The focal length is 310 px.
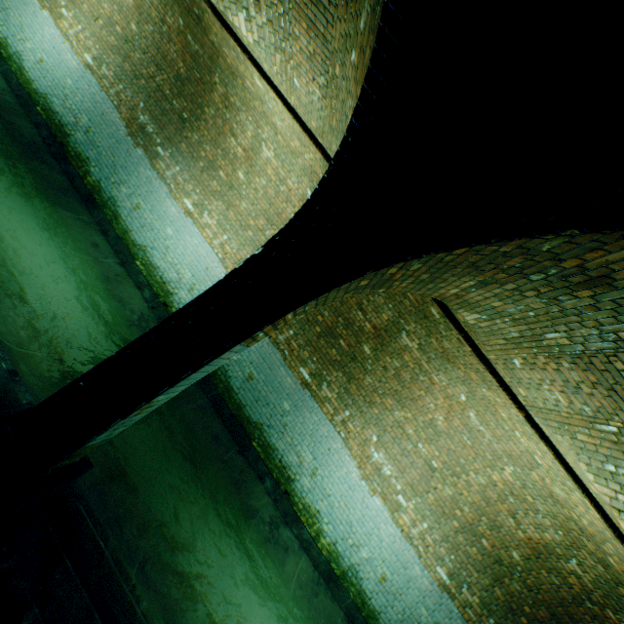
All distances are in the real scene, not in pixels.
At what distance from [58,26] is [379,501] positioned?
1448 cm

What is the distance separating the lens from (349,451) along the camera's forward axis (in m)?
6.85

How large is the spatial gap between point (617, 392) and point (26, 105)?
41.8 ft

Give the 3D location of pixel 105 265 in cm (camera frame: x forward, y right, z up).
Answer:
(682, -451, 101)

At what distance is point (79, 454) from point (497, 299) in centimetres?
377

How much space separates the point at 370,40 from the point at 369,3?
0.33 m

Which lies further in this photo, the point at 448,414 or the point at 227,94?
the point at 227,94

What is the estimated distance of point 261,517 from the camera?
606 centimetres

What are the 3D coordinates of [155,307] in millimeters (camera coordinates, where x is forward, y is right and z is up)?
(7160, -3591, 101)

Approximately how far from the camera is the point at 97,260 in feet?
22.0

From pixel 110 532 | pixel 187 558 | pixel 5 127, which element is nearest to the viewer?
pixel 110 532

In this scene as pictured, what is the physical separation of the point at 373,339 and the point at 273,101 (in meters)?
4.87

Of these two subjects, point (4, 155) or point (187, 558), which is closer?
point (187, 558)

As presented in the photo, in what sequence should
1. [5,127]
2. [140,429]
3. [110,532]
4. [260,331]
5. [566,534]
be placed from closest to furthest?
[260,331], [110,532], [140,429], [566,534], [5,127]

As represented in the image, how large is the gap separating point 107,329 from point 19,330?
2.20 metres

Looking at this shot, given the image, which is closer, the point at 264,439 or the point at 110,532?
the point at 110,532

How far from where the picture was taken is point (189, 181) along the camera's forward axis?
775 centimetres

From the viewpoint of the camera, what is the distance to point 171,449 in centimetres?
518

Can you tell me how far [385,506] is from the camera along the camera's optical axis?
669 centimetres

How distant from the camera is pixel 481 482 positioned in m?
6.25

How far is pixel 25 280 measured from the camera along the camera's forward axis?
14.8ft

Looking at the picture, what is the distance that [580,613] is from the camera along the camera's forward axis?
588cm

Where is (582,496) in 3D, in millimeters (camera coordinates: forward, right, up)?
(4367, 3787, -2586)
